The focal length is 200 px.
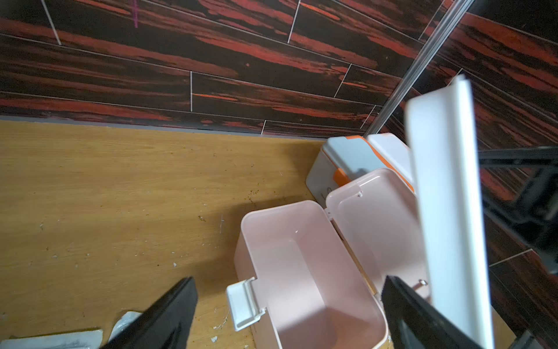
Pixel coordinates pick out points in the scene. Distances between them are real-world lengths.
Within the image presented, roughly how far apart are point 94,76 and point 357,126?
2.761ft

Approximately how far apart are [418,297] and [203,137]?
0.598m

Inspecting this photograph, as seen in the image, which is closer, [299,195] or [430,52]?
[299,195]

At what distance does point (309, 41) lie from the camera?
1.707ft

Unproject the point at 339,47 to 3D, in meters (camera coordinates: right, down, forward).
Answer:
(0.153, -0.350, 0.565)

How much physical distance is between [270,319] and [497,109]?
0.741 metres

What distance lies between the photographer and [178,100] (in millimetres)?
506

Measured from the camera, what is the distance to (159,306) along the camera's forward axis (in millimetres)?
75

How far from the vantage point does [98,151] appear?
43.3cm

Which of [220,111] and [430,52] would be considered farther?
[430,52]

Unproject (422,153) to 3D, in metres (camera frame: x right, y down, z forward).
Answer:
(0.089, -0.014, 0.128)

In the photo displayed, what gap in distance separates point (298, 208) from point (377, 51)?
571 mm

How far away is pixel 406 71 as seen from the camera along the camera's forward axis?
72.7 cm

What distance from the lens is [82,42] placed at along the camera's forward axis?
1.209ft

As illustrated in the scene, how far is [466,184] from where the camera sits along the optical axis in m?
0.118

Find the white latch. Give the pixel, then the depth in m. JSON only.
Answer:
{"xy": [244, 302], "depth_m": 0.242}

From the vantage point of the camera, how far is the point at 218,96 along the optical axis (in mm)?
537

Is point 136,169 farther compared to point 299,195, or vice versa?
point 299,195
